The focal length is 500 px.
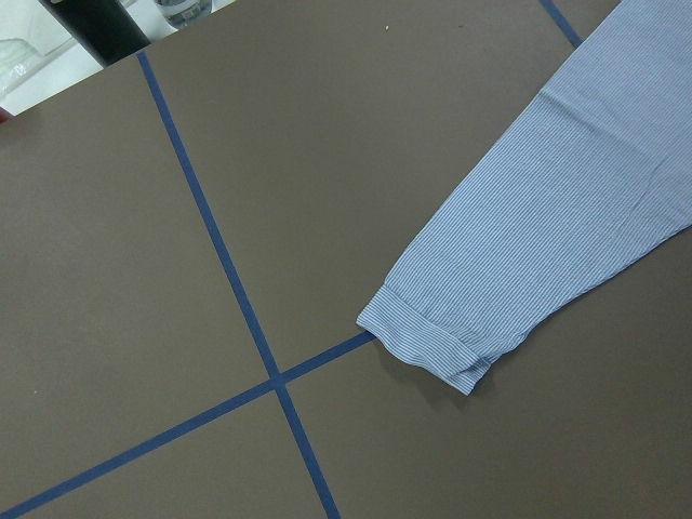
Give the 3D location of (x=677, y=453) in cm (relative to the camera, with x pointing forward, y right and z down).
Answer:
(39.3, 26.0, 15.1)

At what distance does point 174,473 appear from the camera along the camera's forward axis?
0.440m

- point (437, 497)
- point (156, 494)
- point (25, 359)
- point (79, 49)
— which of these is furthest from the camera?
point (79, 49)

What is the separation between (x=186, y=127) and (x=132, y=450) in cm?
32.1

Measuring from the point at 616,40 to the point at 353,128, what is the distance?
0.885 feet

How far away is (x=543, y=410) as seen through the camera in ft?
1.359

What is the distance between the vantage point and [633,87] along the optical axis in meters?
0.473

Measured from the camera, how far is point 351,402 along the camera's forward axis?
0.436 m

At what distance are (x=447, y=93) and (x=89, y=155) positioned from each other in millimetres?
379

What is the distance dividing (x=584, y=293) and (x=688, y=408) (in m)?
0.118

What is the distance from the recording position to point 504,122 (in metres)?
0.482

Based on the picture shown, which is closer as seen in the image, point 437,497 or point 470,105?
point 437,497

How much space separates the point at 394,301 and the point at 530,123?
0.702 feet

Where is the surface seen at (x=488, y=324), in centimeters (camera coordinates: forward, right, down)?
(43.4, 12.2, 5.4)

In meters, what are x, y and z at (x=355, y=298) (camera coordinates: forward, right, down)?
(0.459, 0.008, 0.033)

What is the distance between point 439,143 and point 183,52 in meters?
0.300

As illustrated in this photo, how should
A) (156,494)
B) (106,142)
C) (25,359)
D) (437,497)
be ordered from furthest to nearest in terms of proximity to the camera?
(106,142)
(25,359)
(156,494)
(437,497)

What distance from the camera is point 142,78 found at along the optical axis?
550mm

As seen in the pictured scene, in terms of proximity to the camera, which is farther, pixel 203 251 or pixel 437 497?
pixel 203 251

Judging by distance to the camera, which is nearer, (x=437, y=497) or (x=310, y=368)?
(x=437, y=497)

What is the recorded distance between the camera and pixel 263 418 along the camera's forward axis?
1.451ft

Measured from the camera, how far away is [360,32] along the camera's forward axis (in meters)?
0.527

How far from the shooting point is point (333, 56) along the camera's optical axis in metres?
0.524
